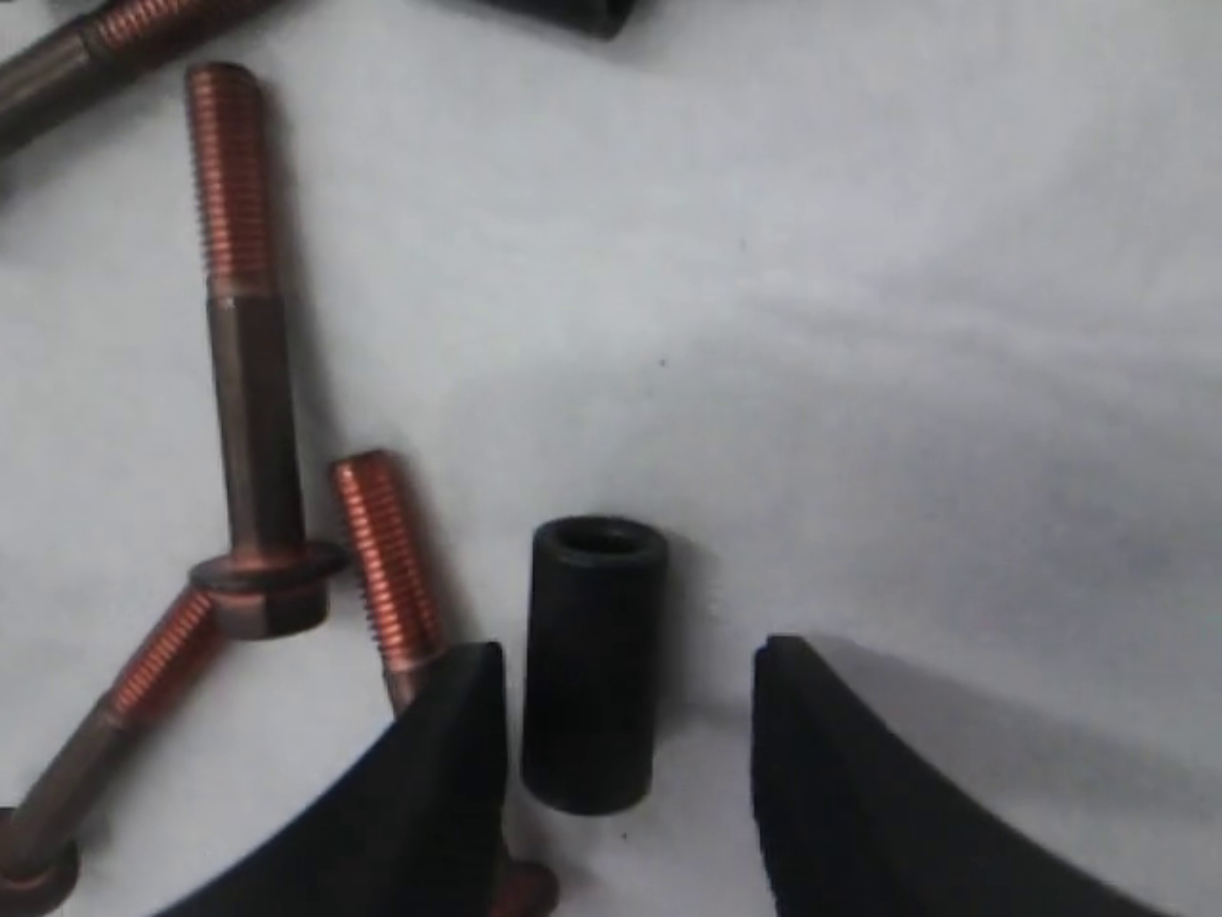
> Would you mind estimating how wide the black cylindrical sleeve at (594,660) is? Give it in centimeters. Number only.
1.6
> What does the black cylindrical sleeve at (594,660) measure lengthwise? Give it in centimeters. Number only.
3.6
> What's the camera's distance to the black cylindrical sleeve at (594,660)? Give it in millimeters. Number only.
108
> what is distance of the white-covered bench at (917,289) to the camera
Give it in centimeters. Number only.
10.8
